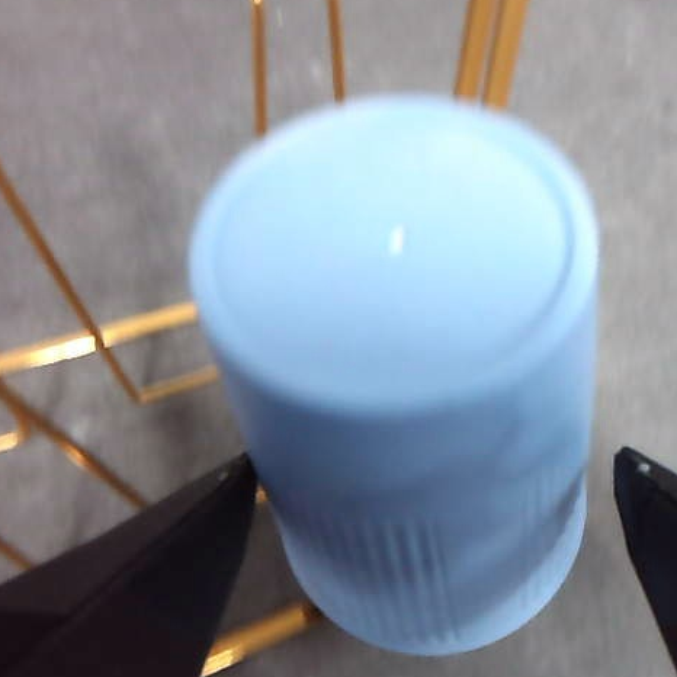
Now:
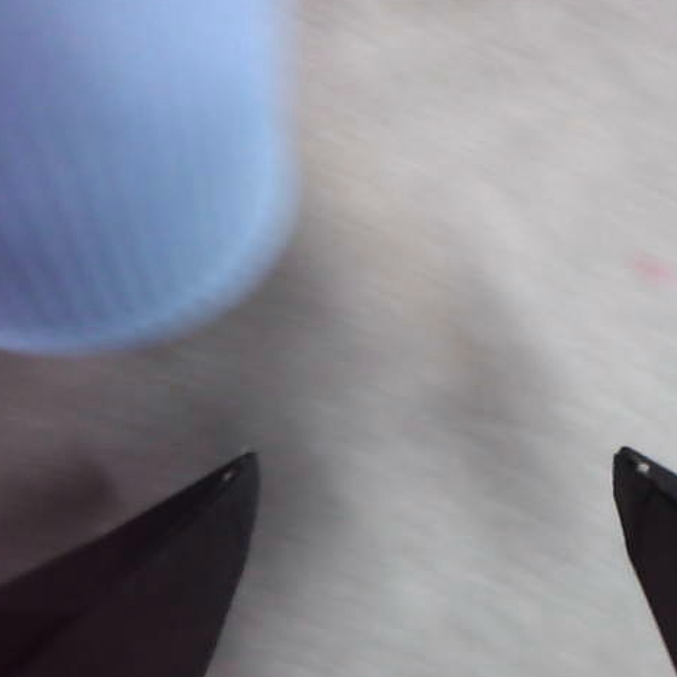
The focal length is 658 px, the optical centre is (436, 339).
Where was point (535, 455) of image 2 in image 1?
out of view
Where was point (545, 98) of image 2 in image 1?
out of view
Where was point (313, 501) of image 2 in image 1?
out of view
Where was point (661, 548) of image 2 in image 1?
on the gripper
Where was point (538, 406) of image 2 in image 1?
out of view
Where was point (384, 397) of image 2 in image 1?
out of view
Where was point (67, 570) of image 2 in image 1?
on the gripper
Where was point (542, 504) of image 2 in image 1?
out of view
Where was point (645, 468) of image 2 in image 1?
on the gripper
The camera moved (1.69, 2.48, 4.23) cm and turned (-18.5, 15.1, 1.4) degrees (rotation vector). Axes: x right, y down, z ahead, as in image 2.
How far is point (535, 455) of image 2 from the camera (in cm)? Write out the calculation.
Match in image 1: out of view, so can't triangulate
Depth: about 18.9 cm
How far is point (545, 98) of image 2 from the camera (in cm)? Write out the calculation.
Match in image 1: out of view, so can't triangulate
Depth: about 23.2 cm
